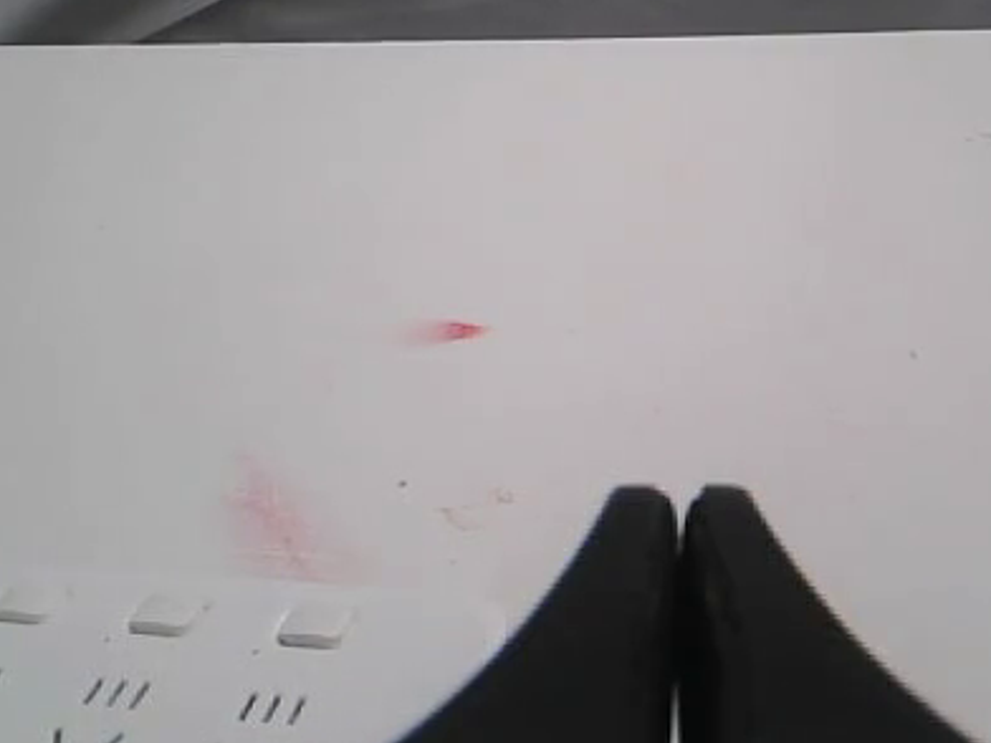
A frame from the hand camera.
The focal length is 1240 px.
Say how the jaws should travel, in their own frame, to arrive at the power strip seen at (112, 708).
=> Left: 13.4 cm, down: 13.0 cm and forward: 15.3 cm.
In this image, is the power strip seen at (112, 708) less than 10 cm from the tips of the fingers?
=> No.
